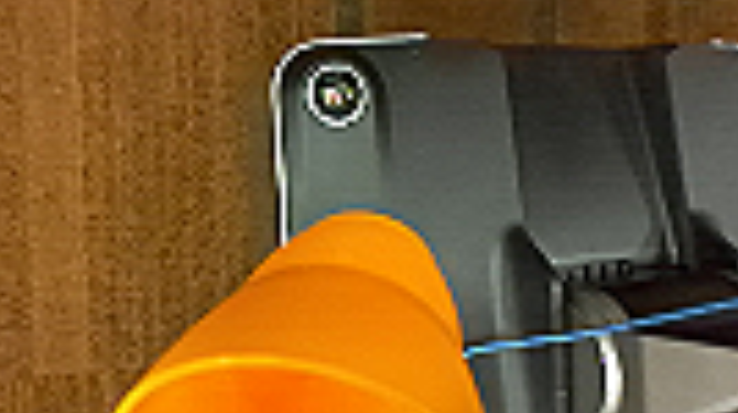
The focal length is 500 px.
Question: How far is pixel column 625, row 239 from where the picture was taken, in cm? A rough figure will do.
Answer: ~52 centimetres

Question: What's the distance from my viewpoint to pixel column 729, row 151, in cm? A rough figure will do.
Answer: ~54 centimetres

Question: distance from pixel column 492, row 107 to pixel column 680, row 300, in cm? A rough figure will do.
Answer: ~23 centimetres

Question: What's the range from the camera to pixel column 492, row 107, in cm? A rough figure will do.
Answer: ~48 centimetres

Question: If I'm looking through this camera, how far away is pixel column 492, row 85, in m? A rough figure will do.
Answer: ~0.48 metres

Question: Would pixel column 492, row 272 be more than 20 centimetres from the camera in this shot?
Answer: yes

